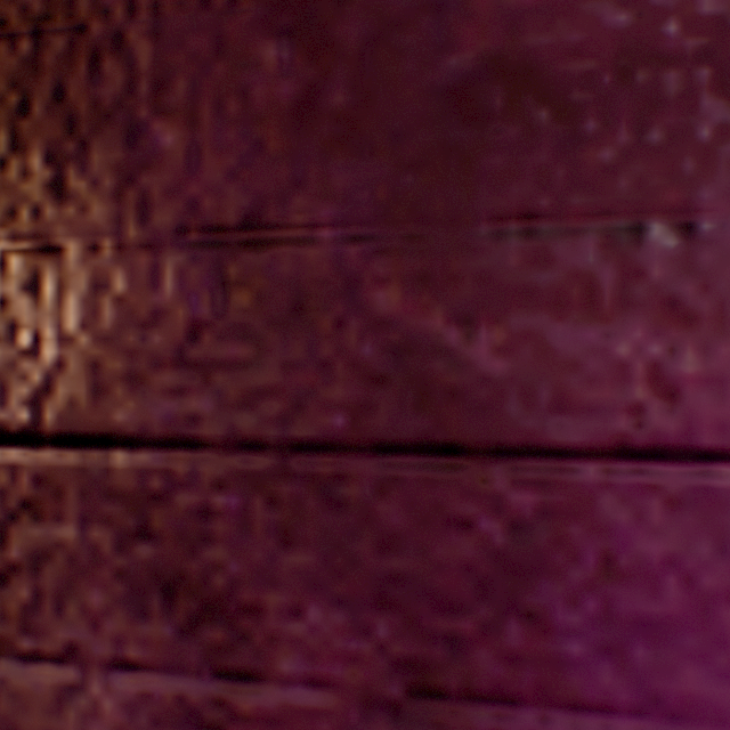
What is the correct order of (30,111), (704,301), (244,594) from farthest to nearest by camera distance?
1. (30,111)
2. (244,594)
3. (704,301)

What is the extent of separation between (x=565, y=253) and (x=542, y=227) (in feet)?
0.19

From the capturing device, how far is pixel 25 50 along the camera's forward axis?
0.69 m

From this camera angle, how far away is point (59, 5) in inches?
27.0

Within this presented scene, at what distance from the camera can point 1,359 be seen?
70cm

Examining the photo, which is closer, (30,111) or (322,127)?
(322,127)

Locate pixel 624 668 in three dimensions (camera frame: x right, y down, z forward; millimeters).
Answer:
(415, 486, 584)

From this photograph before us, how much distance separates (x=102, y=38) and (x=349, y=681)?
124cm

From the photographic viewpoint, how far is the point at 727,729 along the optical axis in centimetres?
57

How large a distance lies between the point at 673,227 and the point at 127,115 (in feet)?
3.16

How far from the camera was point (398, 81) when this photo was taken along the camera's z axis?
0.62m

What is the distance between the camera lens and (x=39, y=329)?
69 centimetres

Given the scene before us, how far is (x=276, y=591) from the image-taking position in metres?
0.64

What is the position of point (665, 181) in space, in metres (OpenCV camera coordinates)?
(0.48, -0.29, 0.58)

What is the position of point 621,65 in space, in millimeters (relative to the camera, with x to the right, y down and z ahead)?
(410, -479, 584)

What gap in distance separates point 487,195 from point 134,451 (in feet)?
2.53

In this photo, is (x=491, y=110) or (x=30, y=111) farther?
(x=30, y=111)

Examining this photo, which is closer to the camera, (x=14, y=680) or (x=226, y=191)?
(x=226, y=191)

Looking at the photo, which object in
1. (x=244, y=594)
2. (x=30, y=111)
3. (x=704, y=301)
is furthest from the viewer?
(x=30, y=111)

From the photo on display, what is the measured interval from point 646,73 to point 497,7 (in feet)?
0.86

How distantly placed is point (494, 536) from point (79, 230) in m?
0.92

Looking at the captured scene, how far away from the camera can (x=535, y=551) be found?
60 centimetres

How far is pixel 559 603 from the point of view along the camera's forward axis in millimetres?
594
